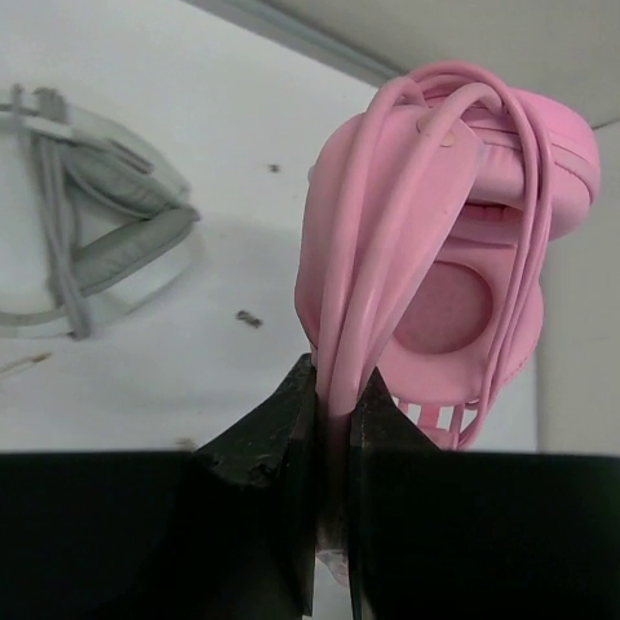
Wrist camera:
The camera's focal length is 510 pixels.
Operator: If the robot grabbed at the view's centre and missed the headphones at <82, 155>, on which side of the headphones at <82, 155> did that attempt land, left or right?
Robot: Right.
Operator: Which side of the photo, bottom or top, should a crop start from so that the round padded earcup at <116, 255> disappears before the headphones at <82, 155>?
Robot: Bottom.
